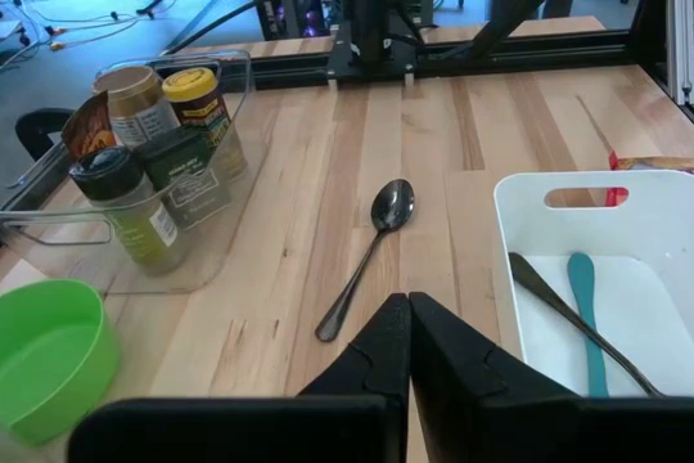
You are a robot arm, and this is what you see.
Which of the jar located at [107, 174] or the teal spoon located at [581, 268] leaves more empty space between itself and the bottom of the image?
the jar

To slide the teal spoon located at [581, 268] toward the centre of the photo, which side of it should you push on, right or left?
right

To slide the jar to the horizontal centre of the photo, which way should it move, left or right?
right

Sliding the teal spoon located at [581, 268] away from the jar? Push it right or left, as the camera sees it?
right

